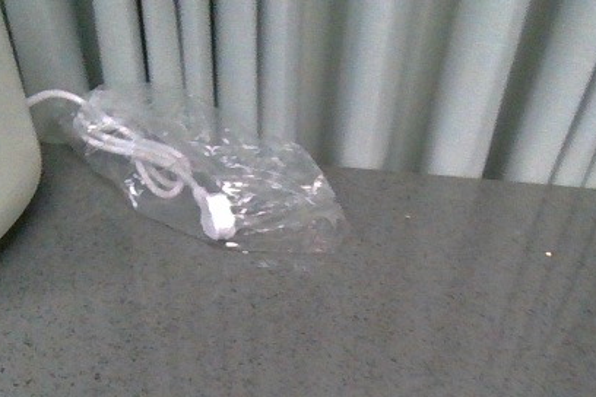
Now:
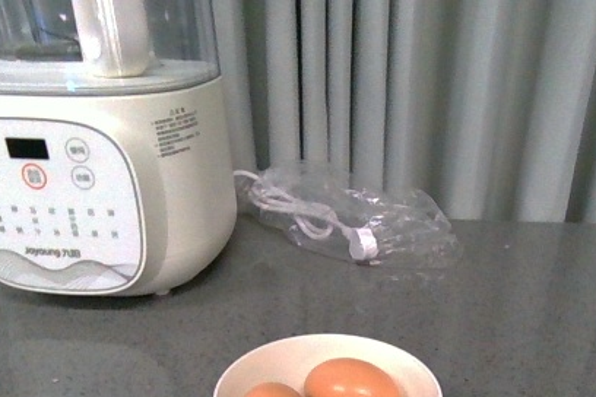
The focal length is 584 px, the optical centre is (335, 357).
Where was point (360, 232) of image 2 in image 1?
[211, 204]
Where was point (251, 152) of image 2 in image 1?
[76, 65]
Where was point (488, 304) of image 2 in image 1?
[372, 318]
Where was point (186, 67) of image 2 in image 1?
out of view
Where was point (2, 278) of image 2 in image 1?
out of view
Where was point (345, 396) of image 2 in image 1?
out of view
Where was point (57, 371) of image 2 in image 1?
out of view
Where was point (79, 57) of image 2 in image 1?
out of view
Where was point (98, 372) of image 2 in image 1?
out of view
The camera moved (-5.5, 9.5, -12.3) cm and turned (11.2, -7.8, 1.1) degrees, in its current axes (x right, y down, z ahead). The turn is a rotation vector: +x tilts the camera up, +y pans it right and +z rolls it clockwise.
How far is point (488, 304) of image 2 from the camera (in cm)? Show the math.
In image 1: (372, 318)
Lens distortion: small
With the camera's turn undone = (372, 318) rotated by (-11.2, 7.8, -1.1) degrees = (454, 432)
Disparity in y = 432 - 304 = 128 px
Pixels from centre = 432 - 357 = 75 px
Depth = (focal length * move down - pixels from centre * move ahead) / disparity = (584 * 9.5 - 75 * (-12.3)) / 128 = (5548 - (-922.5)) / 128 = 6470.5 / 128 = 50.6 cm
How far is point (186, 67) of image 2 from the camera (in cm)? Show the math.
In image 1: out of view, so can't triangulate
Depth by eye ~ 48.5 cm
